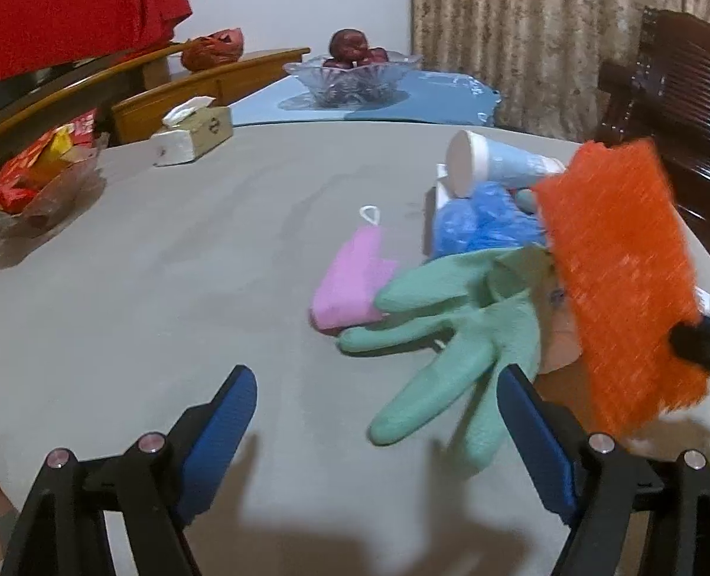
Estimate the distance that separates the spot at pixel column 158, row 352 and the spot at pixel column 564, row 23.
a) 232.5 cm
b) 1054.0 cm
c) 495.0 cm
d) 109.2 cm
a)
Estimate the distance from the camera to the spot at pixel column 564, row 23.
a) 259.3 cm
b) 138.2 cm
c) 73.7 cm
b)
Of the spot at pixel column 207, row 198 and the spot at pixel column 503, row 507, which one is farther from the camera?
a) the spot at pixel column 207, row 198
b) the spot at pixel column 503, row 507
a)
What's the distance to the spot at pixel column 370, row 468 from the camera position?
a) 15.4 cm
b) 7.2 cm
a)
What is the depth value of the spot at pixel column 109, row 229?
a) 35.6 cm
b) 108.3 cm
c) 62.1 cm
a)
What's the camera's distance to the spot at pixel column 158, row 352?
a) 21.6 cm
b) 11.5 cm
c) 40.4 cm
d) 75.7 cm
a)
